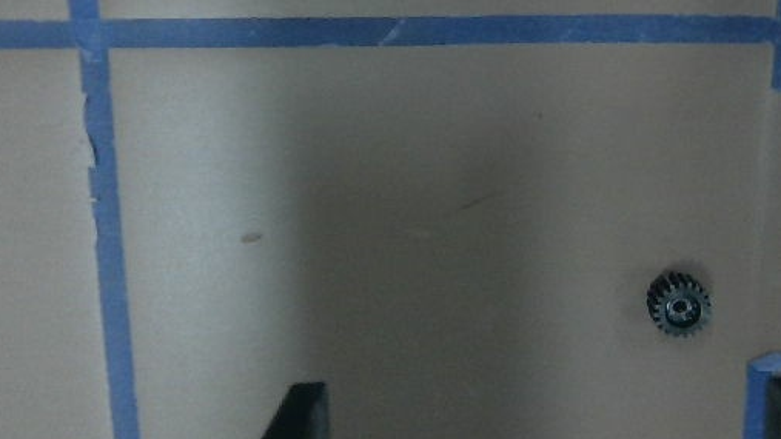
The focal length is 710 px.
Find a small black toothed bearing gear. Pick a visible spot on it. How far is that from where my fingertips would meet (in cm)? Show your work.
Where the fingertips would meet: at (541, 394), depth ≈ 16.0 cm
Small black toothed bearing gear: at (678, 304), depth ≈ 26.7 cm
Forward = object depth - fingertip depth = 26.7 - 16.0 = 10.7 cm
Right of the fingertips ≈ 5.9 cm
Down from the fingertips ≈ 0.4 cm
Straight-line distance = √(forward² + right² + down²) = √(10.7² + 5.9² + 0.4²) = 12.2 cm
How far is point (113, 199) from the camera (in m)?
0.255
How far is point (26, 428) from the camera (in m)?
0.270
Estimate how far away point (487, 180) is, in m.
0.259
